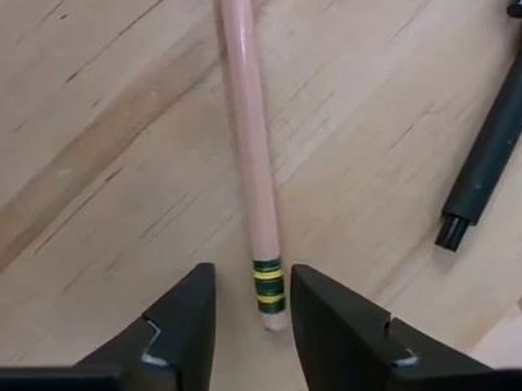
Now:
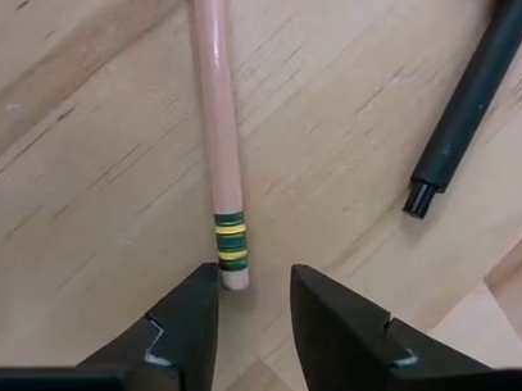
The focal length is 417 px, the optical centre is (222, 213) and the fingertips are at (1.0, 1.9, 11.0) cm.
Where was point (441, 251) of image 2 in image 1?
[474, 279]
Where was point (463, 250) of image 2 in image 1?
[496, 276]
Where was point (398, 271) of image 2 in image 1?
[432, 300]
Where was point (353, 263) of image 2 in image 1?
[388, 294]
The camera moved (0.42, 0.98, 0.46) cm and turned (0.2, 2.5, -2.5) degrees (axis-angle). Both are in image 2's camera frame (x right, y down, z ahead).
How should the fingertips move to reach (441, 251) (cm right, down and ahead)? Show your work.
In image 1: (474, 279)
Lens distortion: small
With the camera's turn undone = (474, 279) rotated by (-0.2, -2.5, 2.5) degrees = (447, 289)
Disparity in y = 289 - 251 = 38 px
Pixels from centre = 289 - 213 = 76 px
Depth = (focal length * move down - pixels from centre * move ahead) / disparity = (417 * 0.98 - 76 * 0.46) / 38 = (408.66 - 34.96) / 38 = 373.7 / 38 = 9.8 cm
Right of the camera = (x - centre x) * depth / focal length = (441 - 222) * 9.8 / 417 = 5.1 cm
Down from the camera = (y - centre y) * depth / focal length = (251 - 213) * 9.8 / 417 = 0.9 cm
Offset = (right, down, depth) - fingertips = (5.1, 0.9, 9.8) - (1.0, 1.9, 11.0) = (4.1, -1.0, -1.2) cm
Between the fingers? maybe
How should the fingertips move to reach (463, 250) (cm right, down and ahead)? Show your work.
In image 1: (496, 276)
Lens distortion: small
With the camera's turn undone = (496, 276) rotated by (-0.2, -2.5, 2.5) degrees = (468, 287)
Disparity in y = 287 - 250 = 37 px
Pixels from centre = 287 - 213 = 74 px
Depth = (focal length * move down - pixels from centre * move ahead) / disparity = (417 * 0.98 - 74 * 0.46) / 37 = (408.66 - 34.04) / 37 = 374.62 / 37 = 10.1 cm
Right of the camera = (x - centre x) * depth / focal length = (463 - 222) * 10.1 / 417 = 5.8 cm
Down from the camera = (y - centre y) * depth / focal length = (250 - 213) * 10.1 / 417 = 0.9 cm
Offset = (right, down, depth) - fingertips = (5.8, 0.9, 10.1) - (1.0, 1.9, 11.0) = (4.8, -1.0, -0.9) cm
Between the fingers? maybe
